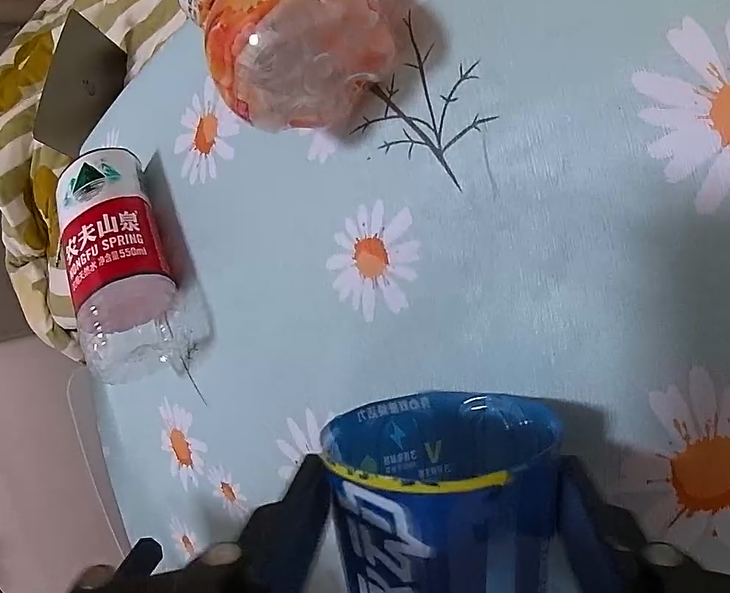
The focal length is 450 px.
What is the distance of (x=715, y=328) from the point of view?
3.72 inches

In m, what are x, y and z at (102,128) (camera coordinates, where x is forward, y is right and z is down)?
(0.311, -0.221, -0.143)

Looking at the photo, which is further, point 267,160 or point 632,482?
point 267,160

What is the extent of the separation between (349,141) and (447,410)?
0.334 feet

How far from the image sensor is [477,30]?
12.7cm

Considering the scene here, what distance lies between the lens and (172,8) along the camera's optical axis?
1.941 ft

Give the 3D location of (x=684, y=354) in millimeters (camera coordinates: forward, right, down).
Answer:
(100, 86, 14)

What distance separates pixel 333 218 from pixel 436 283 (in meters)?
0.05

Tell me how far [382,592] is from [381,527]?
0.02 metres

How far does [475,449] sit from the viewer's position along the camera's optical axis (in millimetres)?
132

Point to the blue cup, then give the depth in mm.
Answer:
(444, 556), 84 mm

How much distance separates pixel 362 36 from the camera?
119mm

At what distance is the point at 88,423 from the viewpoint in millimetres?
319

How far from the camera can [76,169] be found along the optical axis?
0.710 ft

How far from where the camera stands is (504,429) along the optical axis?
4.96 inches

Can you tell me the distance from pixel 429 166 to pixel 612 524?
0.12 m

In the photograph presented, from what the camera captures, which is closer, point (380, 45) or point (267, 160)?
point (380, 45)

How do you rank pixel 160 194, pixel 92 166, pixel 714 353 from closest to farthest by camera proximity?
pixel 714 353
pixel 92 166
pixel 160 194
